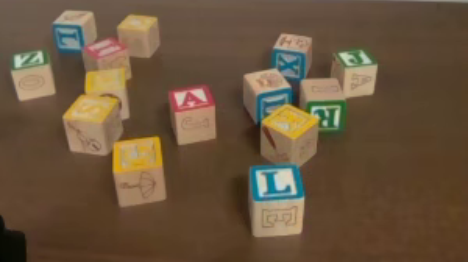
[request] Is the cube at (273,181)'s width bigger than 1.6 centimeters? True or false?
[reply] true
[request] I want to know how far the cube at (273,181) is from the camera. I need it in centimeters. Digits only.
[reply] 30.1
